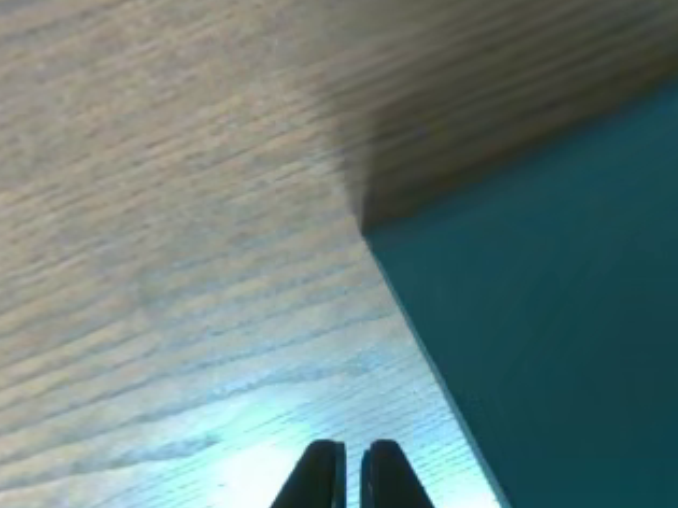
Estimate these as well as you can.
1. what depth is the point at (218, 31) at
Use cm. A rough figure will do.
Approx. 30 cm
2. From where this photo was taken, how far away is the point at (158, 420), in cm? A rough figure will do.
Approx. 32 cm
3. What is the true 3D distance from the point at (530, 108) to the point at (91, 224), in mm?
Approx. 201 mm
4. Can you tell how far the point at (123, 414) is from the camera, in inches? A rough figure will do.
Approx. 13 in
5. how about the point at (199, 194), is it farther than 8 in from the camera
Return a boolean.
True
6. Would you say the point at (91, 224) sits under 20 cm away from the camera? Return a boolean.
False
